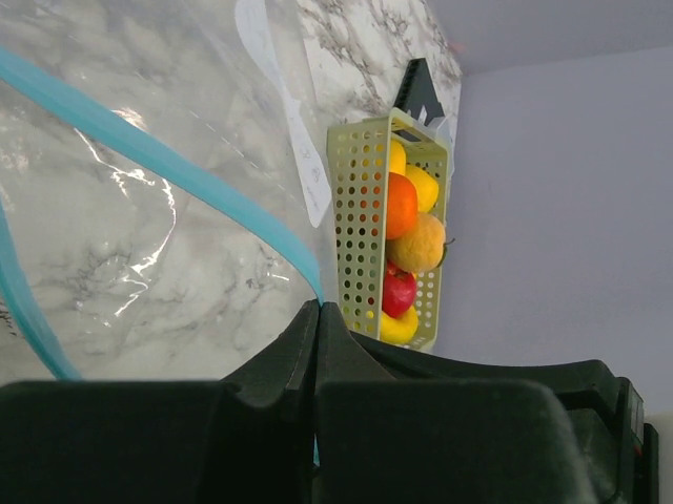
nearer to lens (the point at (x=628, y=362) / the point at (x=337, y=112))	The point at (x=337, y=112).
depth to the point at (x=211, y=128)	33.3 cm.
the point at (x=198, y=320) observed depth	33.8 cm.
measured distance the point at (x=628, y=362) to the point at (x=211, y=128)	80.2 cm.
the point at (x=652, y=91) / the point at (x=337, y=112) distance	65.2 cm.
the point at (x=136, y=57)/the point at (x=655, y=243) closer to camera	The point at (x=136, y=57).
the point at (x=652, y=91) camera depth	75.3 cm.
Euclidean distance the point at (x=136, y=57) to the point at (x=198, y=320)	19.9 cm.
